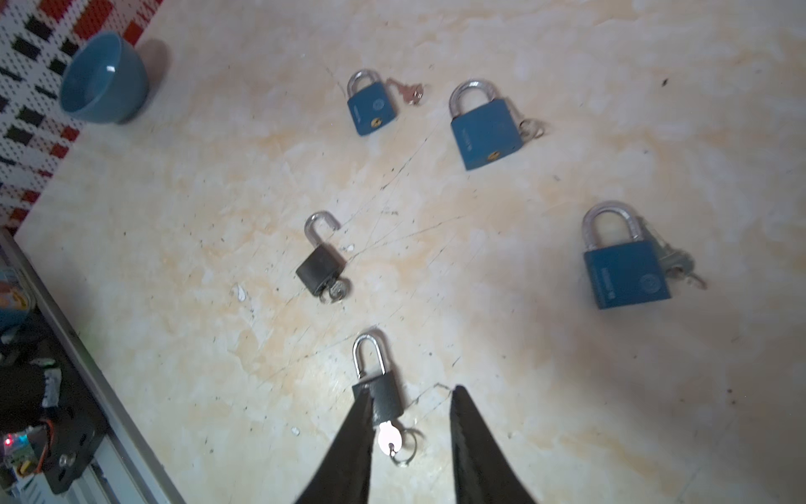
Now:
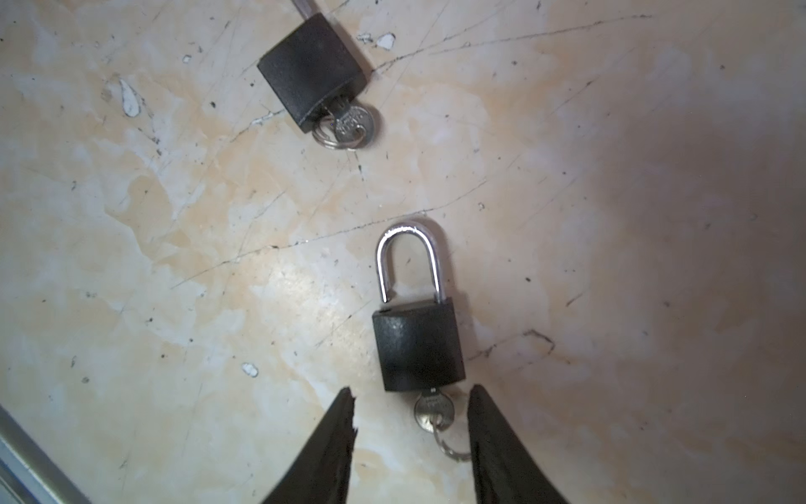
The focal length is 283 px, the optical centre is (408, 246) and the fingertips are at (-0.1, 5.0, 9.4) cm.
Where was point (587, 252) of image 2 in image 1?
[457, 334]
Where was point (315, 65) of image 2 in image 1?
[319, 268]
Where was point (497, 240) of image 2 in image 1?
[412, 335]
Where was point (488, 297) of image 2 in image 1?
[412, 367]
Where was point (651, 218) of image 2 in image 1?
[484, 310]
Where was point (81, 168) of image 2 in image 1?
[218, 330]
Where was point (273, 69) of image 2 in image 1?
[301, 272]
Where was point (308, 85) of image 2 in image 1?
[316, 277]
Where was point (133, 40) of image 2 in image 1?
[244, 266]
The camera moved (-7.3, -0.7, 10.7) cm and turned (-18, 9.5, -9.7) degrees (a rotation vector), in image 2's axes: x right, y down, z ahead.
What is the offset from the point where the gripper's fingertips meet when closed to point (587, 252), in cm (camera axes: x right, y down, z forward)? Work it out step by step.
Same point in image 1: (457, 334)
Lens distortion: small
With the camera's turn undone = (457, 334) rotated by (18, -9.5, 9.7) degrees = (401, 245)
Disparity in x = 401 − 587 = -186 px
Pixels from centre = 401 − 408 = -7 px
Depth = (focal length × move right − pixels from centre × move ahead) / disparity = (283 × (-7.3) − (-7) × 10.7) / (-186) = (-2065.9 − (-74.9)) / (-186) = -1991 / (-186) = 10.7 cm
Right of the camera = (x − centre x) × depth / focal length = (587 − 408) × 10.7 / 283 = 6.8 cm
Down from the camera = (y − centre y) × depth / focal length = (252 − 246) × 10.7 / 283 = 0.2 cm
From the fingertips = (right, down, depth) − fingertips = (6.8, 0.2, 10.7) − (-0.1, 5.0, 9.4) = (6.9, -4.8, 1.3) cm
Would the fingertips close on that exact spot? no
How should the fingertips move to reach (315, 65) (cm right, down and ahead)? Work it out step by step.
Same point in image 1: (319, 268)
Lens distortion: small, but non-square pixels can throw off triangulation
Depth ≈ 10.4 cm
Right of the camera ≈ -3.4 cm
Down from the camera ≈ -6.2 cm
From the fingertips = (right, down, depth) − fingertips = (-3.4, -6.2, 10.4) − (-0.1, 5.0, 9.4) = (-3.3, -11.2, 1.0) cm
Would the fingertips close on that exact spot? no
